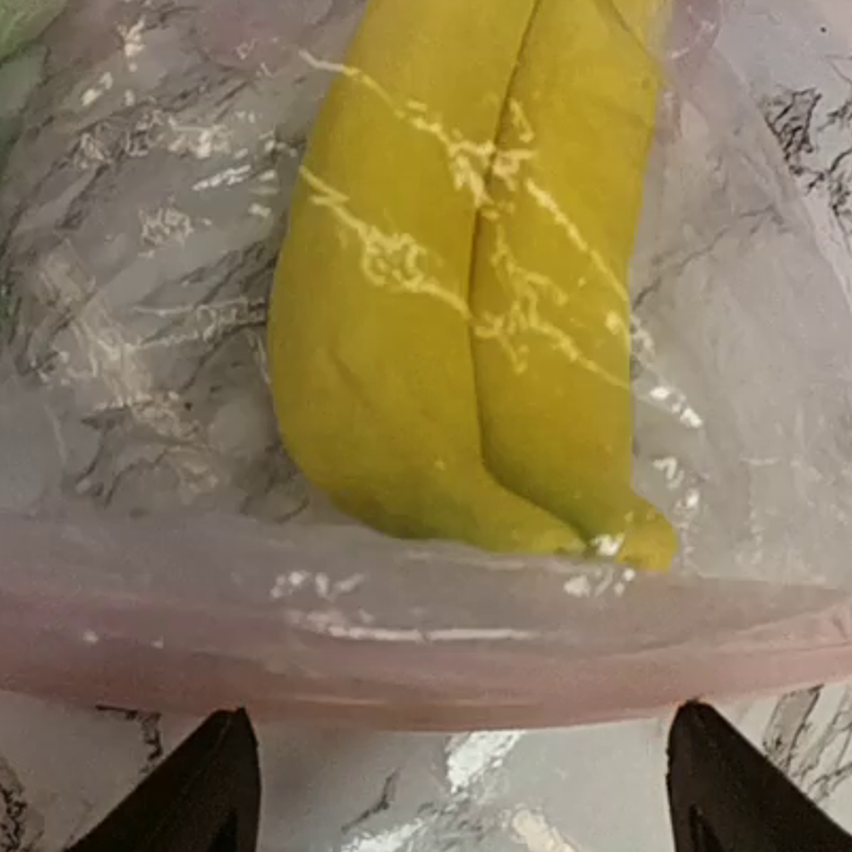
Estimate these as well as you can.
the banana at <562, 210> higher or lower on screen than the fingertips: higher
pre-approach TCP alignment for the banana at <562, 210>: 19 mm to the right; 61 mm up
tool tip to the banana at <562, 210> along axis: 72 mm
